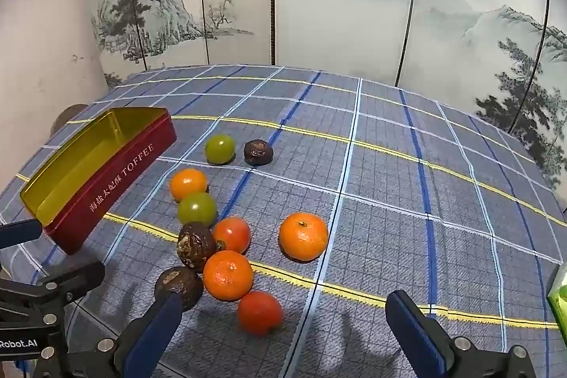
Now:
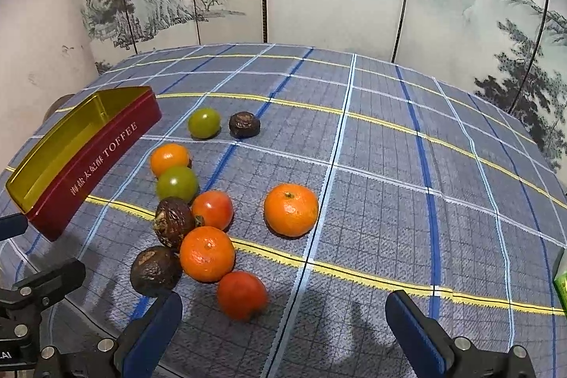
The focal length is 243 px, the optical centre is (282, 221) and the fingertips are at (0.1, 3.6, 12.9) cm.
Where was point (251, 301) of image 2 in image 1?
[268, 318]
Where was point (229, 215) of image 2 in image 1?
[247, 240]
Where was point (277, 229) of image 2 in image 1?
[291, 254]
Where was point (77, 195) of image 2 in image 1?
[96, 211]
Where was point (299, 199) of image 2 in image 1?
[311, 227]
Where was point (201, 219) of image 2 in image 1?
[222, 244]
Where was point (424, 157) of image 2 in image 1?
[425, 184]
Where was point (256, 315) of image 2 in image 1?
[272, 330]
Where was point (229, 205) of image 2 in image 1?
[247, 231]
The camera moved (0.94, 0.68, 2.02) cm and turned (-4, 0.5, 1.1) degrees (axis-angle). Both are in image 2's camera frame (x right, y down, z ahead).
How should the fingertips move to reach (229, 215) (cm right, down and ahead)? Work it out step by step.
Match in image 1: (247, 240)
Lens distortion: small
Corrected for the turn = (247, 240) rotated by (4, -0.5, -1.1) degrees = (245, 224)
Disparity in x = 245 - 229 = 16 px
Pixels from centre = 245 - 282 = -37 px
Depth = (focal length * move right - pixels from centre * move ahead) / disparity = (243 * 0.94 - (-37) * 2.02) / 16 = (228.42 - (-74.74)) / 16 = 303.16 / 16 = 18.9 cm
Right of the camera = (x - centre x) * depth / focal length = (229 - 282) * 18.9 / 243 = -4.1 cm
Down from the camera = (y - centre y) * depth / focal length = (215 - 221) * 18.9 / 243 = -0.5 cm
From the fingertips = (right, down, depth) - fingertips = (-4.1, -0.5, 18.9) - (0.1, 3.6, 12.9) = (-4.2, -4.1, 6.0) cm
Would closing now pinch that exact spot? no
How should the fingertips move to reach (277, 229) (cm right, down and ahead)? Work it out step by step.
Match in image 1: (291, 254)
Lens distortion: small
Corrected for the turn = (291, 254) rotated by (4, -0.5, -1.1) degrees = (289, 237)
Disparity in x = 289 - 277 = 12 px
Pixels from centre = 289 - 282 = 7 px
Depth = (focal length * move right - pixels from centre * move ahead) / disparity = (243 * 0.94 - 7 * 2.02) / 12 = (228.42 - 14.14) / 12 = 214.28 / 12 = 17.9 cm
Right of the camera = (x - centre x) * depth / focal length = (277 - 282) * 17.9 / 243 = -0.4 cm
Down from the camera = (y - centre y) * depth / focal length = (229 - 221) * 17.9 / 243 = 0.6 cm
From the fingertips = (right, down, depth) - fingertips = (-0.4, 0.6, 17.9) - (0.1, 3.6, 12.9) = (-0.5, -3.0, 5.0) cm
Would closing now pinch that exact spot? no
